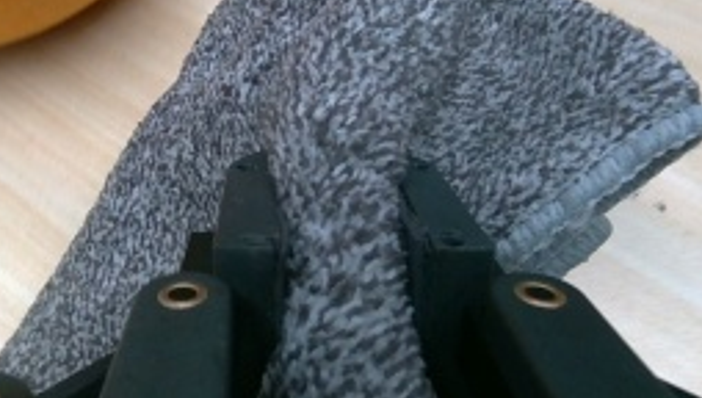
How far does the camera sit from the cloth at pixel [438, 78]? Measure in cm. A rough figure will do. I'd say 11 cm.
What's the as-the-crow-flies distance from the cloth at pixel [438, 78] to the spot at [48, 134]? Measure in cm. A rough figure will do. Best guess: 13 cm.
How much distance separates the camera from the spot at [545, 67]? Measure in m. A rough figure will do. The depth is 0.12 m.
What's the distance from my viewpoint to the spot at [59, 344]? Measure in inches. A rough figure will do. Estimated at 4 in.
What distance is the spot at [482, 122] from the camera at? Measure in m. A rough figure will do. The spot at [482, 122] sits about 0.11 m away.
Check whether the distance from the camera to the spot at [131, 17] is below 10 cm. No
